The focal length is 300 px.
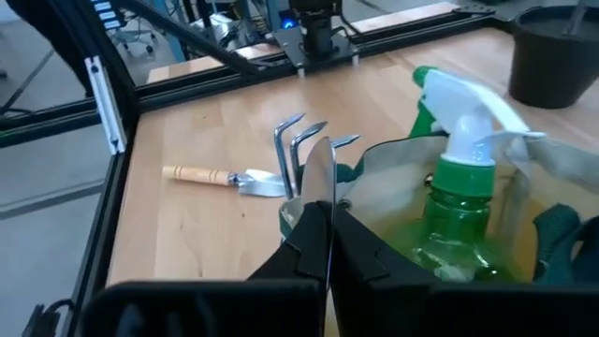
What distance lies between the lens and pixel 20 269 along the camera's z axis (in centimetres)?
131.1

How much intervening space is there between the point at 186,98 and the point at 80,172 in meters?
1.667

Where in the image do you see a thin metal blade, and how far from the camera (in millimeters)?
[325, 183], 107 millimeters

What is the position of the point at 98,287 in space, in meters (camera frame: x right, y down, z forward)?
(-0.197, 0.119, 0.296)

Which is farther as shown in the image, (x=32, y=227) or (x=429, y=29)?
(x=32, y=227)

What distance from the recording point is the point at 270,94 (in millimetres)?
530

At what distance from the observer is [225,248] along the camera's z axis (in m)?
0.310

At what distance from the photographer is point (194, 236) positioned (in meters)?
0.326

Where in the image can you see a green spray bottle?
(463, 200)

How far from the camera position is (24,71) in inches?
130.08

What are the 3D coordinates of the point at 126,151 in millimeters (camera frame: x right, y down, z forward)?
(-261, -24, 459)

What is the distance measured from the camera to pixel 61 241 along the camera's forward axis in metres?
1.400

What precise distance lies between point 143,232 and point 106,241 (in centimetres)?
4.1

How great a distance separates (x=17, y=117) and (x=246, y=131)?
0.416 m

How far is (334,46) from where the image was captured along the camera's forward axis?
0.578 meters

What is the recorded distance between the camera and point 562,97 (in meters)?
0.391

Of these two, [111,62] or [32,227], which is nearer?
[111,62]

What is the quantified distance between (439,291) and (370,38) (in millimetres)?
650

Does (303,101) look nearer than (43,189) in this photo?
Yes
